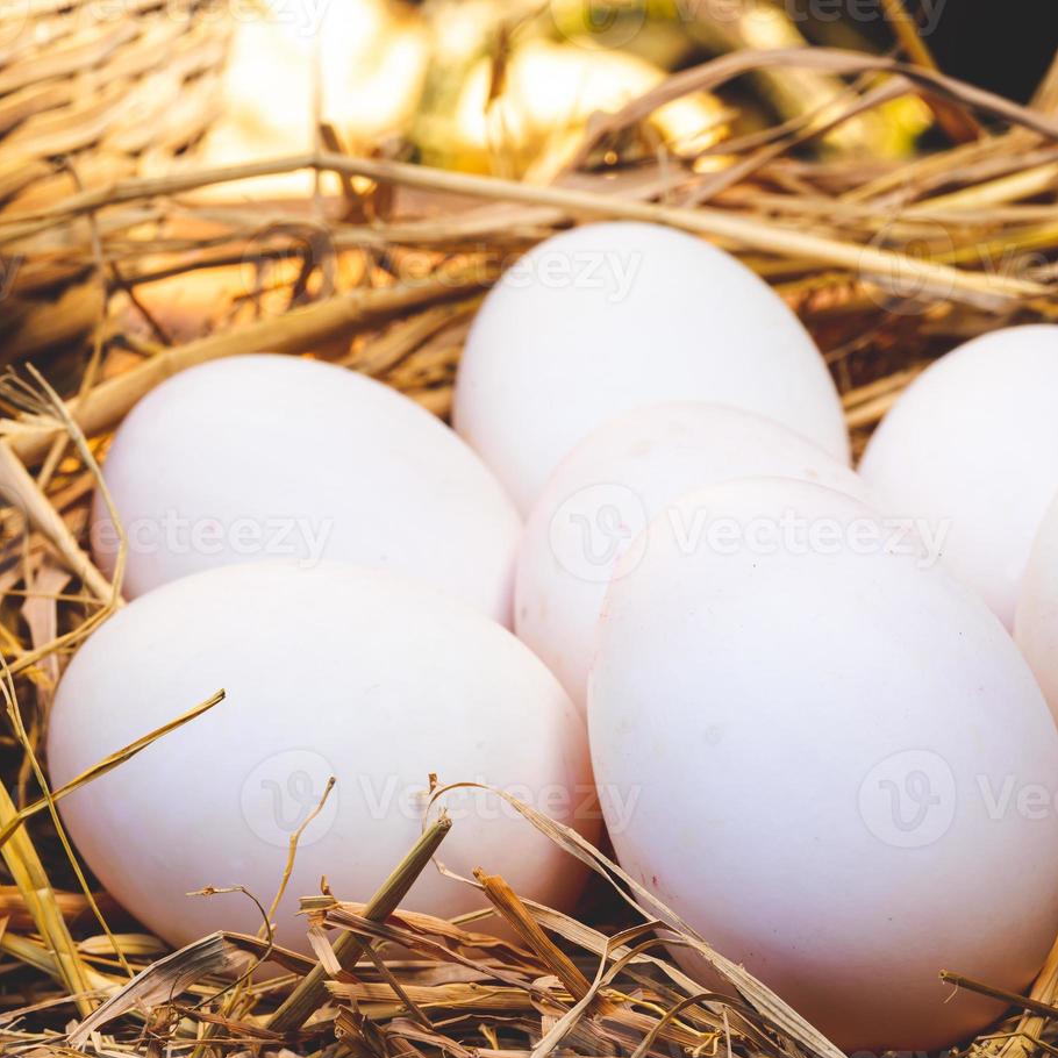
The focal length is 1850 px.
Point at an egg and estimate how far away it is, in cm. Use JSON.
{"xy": [830, 760], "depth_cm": 17.3}
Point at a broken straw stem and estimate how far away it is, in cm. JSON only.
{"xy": [356, 939], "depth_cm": 17.1}
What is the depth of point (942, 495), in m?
0.224
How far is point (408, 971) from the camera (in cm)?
18.1
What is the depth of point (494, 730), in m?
0.192
